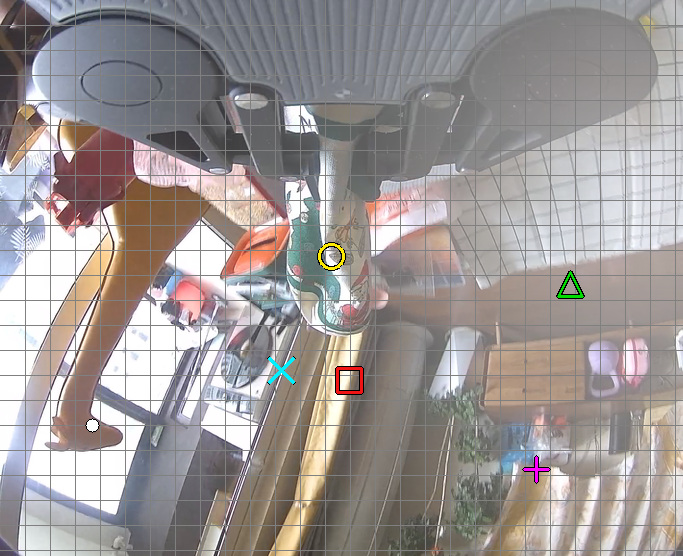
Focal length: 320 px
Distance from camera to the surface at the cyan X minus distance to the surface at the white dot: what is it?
Approximately 982 millimetres
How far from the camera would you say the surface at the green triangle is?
Approximately 1186 millimetres
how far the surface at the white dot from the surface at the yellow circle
Approximately 1015 millimetres
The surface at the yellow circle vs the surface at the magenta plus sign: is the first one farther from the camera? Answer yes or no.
No
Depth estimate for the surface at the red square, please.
Approximately 1516 millimetres
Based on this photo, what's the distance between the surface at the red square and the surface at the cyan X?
Approximately 374 millimetres
